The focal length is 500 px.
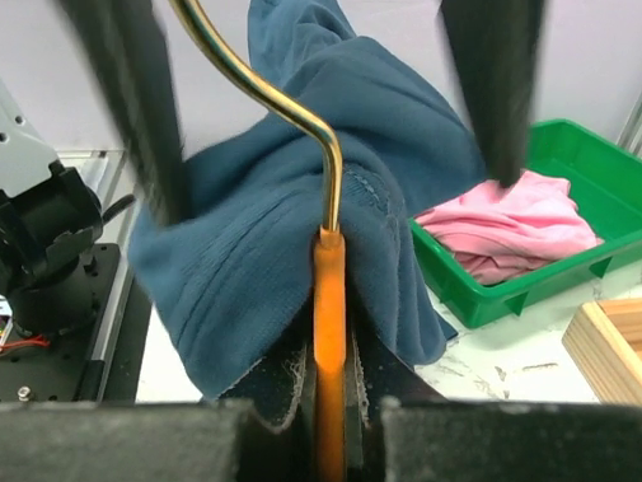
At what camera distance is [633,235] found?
494mm

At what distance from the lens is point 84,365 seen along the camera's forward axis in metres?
0.412

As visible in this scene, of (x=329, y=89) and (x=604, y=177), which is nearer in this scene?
(x=329, y=89)

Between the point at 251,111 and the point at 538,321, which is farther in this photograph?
the point at 251,111

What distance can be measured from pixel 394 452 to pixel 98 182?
67.1 cm

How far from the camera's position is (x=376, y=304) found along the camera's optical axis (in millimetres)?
111

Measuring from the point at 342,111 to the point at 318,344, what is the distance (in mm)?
69

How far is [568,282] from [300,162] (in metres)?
0.468

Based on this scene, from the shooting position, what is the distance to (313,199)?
0.110 m

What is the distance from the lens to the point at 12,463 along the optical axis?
3.3 cm

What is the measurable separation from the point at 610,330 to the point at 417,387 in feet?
1.309

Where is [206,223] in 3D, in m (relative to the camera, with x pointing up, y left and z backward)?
(0.004, 0.026, -0.114)

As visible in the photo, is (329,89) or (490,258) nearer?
(329,89)

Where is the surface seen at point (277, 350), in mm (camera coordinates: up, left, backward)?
(-23, 9, -104)

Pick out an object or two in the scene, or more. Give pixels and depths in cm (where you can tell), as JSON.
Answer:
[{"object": "pink garment", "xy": [520, 232], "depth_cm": 48.2}, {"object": "gold hook", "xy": [242, 66]}]

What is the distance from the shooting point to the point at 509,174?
0.107 metres

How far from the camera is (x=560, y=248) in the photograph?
0.480 metres

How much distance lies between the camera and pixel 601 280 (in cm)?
53.2
